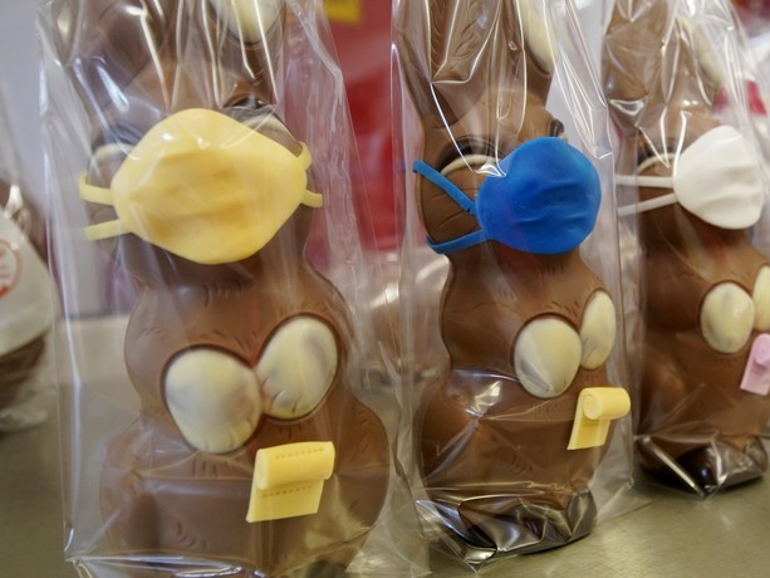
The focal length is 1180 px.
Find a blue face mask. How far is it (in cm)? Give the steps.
Location: (529, 200)
Edge pixels: (428, 238), (599, 187)
Apparent size = √((599 - 428)² + (238 - 187)²) = 178 px
True size ≈ 5.9 cm
Distance = focal length × true size / apparent size = 1180 × 5.9 / 178 = 39.1 cm
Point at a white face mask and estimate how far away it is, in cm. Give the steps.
Location: (709, 181)
Edge pixels: (617, 184), (760, 176)
Apparent size = √((760 - 617)² + (184 - 176)²) = 143 px
True size ≈ 5.5 cm
Distance = focal length × true size / apparent size = 1180 × 5.5 / 143 = 45.4 cm
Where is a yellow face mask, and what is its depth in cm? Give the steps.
Location: (204, 187)
Edge pixels: (81, 197), (307, 180)
Apparent size = √((307 - 81)² + (197 - 180)²) = 227 px
True size ≈ 6.7 cm
Distance = focal length × true size / apparent size = 1180 × 6.7 / 227 = 34.8 cm
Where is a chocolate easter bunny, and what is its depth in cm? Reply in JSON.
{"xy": [499, 253], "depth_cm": 39.9}
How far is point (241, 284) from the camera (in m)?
0.357
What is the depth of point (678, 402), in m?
0.463
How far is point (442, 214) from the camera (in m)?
0.398
